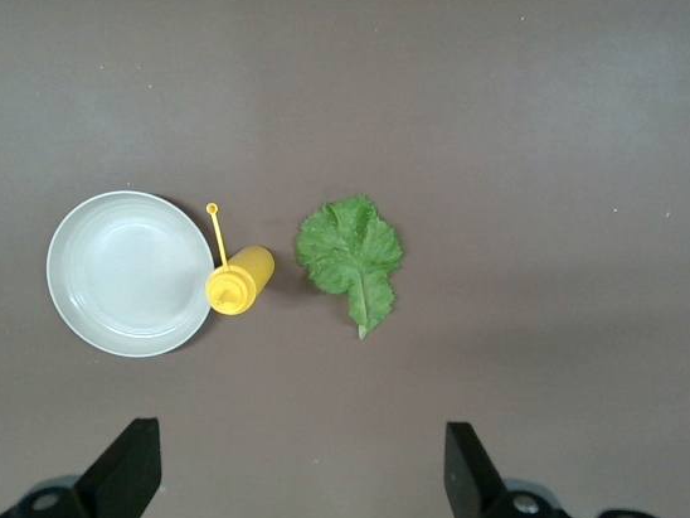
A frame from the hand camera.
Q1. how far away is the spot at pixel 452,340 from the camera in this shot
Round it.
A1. 61 centimeters

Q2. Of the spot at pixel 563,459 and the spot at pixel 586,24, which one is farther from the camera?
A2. the spot at pixel 563,459

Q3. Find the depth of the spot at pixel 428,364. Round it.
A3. 61 centimeters

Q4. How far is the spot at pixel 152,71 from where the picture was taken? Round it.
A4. 55 centimeters

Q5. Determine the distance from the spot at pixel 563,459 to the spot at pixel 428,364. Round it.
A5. 22 centimeters

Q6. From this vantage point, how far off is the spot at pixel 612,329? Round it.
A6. 61 centimeters

